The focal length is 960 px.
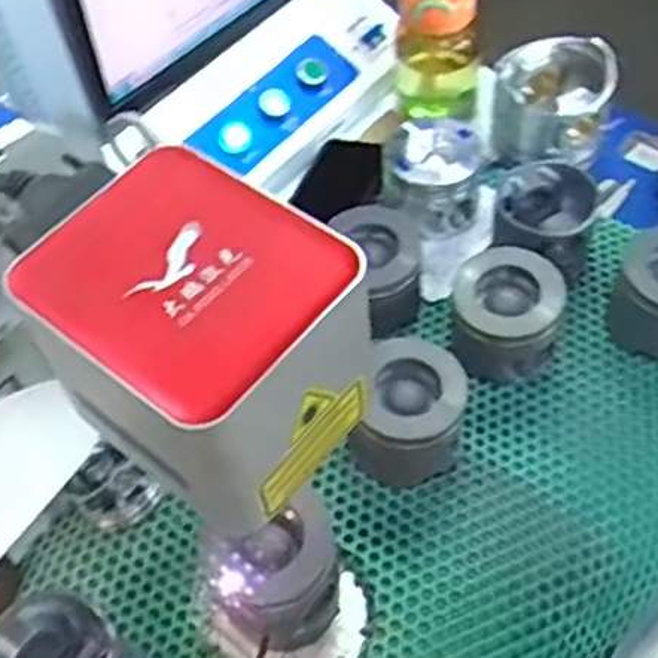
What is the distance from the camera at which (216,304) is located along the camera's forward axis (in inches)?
14.56

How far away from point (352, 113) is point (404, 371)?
404 mm

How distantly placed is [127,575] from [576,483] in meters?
0.354

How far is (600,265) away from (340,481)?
0.319 meters

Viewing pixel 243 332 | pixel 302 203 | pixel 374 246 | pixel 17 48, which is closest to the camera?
pixel 243 332

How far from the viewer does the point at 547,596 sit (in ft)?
2.322

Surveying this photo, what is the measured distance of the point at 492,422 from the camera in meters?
0.790

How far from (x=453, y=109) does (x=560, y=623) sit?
0.609 meters

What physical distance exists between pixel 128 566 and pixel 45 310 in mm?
414

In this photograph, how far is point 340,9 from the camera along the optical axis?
110.4 centimetres

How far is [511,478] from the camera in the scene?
76.1 centimetres

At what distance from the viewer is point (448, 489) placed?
2.477ft

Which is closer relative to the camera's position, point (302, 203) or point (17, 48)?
point (17, 48)

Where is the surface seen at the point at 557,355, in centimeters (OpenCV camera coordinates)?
(19.7, 2.2, 82.5)

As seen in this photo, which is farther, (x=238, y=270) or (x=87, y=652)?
(x=87, y=652)

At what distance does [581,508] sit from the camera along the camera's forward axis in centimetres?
74.6

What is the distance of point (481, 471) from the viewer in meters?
0.764

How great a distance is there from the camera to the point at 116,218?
392mm

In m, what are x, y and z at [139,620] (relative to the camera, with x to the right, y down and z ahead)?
(-0.139, 0.213, 0.710)

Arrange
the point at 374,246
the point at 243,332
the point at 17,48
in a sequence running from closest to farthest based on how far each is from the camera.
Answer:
the point at 243,332 < the point at 17,48 < the point at 374,246

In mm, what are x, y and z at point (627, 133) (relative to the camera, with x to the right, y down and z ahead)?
(318, -208, 1008)

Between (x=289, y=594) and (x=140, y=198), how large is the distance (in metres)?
0.362

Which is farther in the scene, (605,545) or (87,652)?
(605,545)
